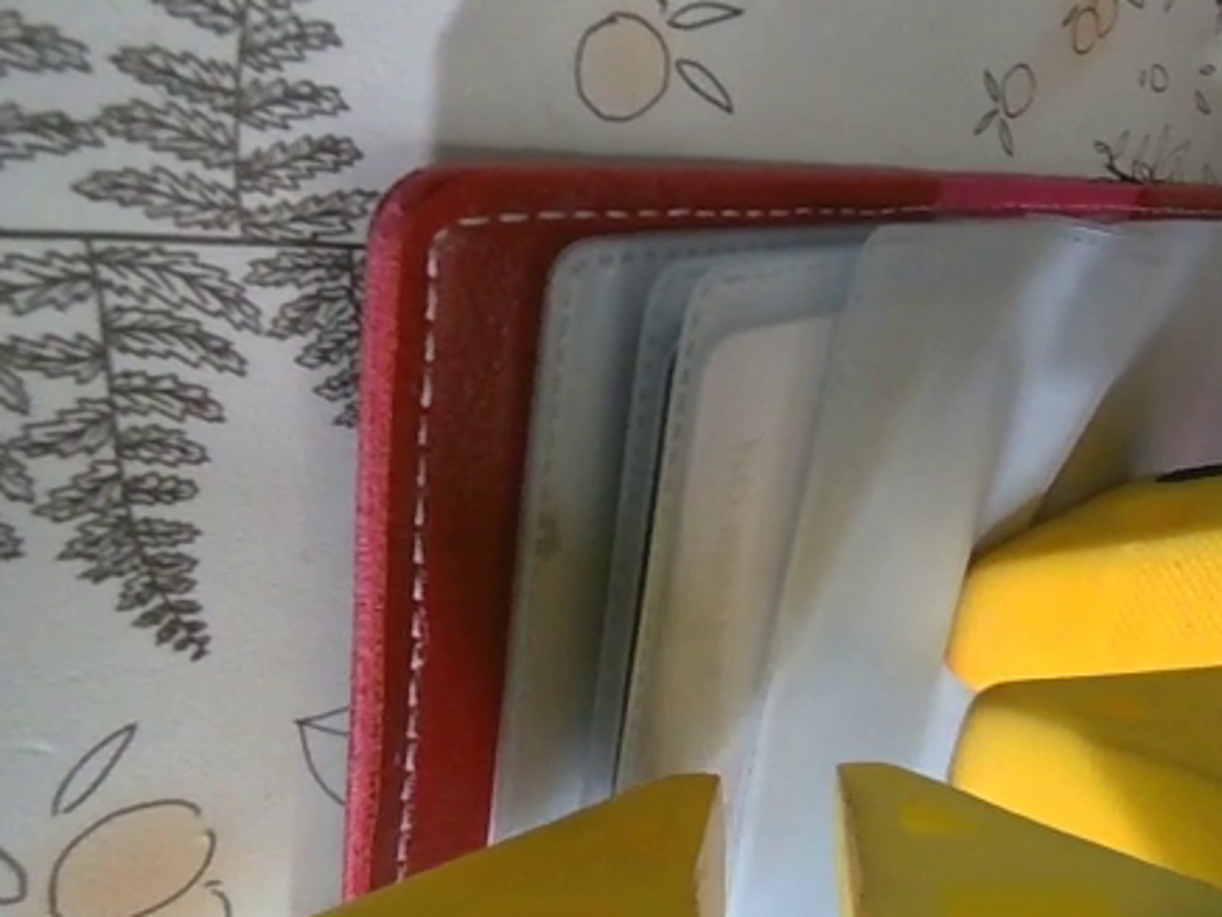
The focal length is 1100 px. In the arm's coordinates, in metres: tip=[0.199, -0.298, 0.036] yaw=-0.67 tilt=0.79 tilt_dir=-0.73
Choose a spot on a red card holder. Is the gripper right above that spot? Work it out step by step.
Red card holder: pixel (466, 239)
Where the gripper would land: (668, 736)
Error right in the picture ≈ -0.012 m
Error up in the picture ≈ 0.052 m
Picture right, in the arm's axes = (cos(yaw), sin(yaw)) = (cos(-0.67), sin(-0.67)) = (0.784, -0.621)
Picture up, in the arm's axes = (-sin(yaw), cos(yaw)) = (0.621, 0.784)
Move = error right * picture right + error up * picture up = -0.012 * (0.784, -0.621) + 0.052 * (0.621, 0.784) = (0.023, 0.048) m
Target = tip + move = (0.199, -0.298) + (0.023, 0.048) = (0.222, -0.250) m
Distance to move = sqrt(0.023^2 + 0.048^2) = 0.053 m
Lined up (within 0.02 m)? 0.053 >= 0.02, so no
